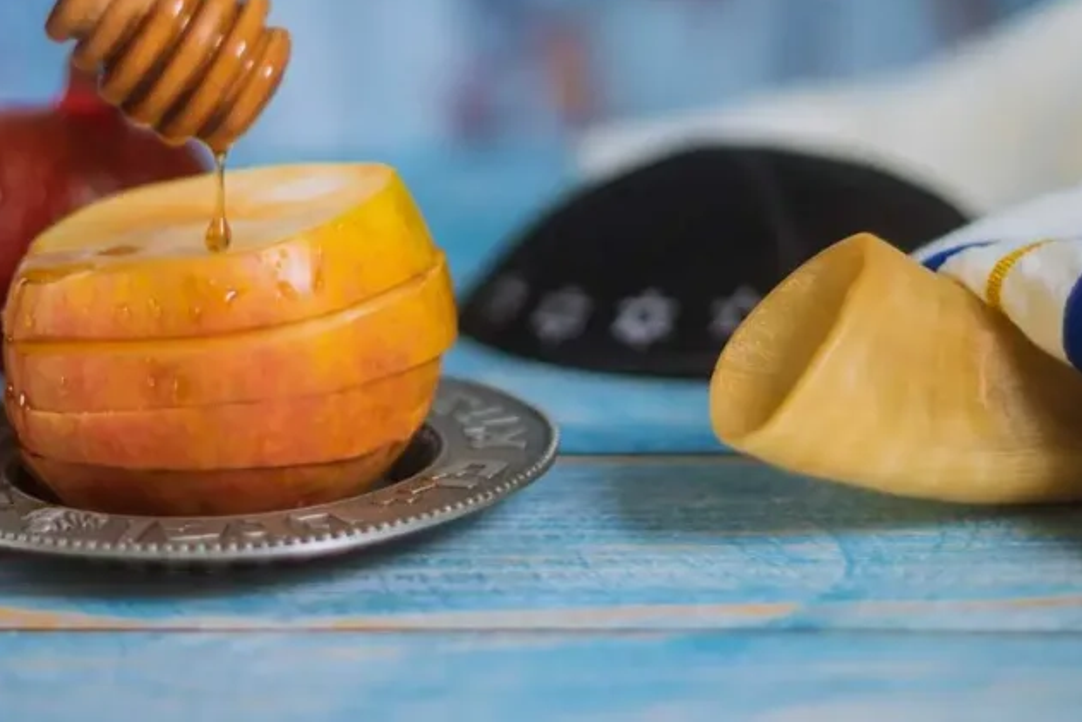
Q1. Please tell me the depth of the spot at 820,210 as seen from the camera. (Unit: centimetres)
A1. 65.3 cm

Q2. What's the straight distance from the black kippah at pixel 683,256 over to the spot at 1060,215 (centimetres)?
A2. 14.0 cm

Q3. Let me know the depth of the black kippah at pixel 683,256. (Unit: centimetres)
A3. 64.5 cm

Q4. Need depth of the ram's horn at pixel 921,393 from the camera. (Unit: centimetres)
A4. 48.7 cm

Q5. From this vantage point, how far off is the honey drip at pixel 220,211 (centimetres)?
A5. 49.2 cm

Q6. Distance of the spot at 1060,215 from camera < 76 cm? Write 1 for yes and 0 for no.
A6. 1

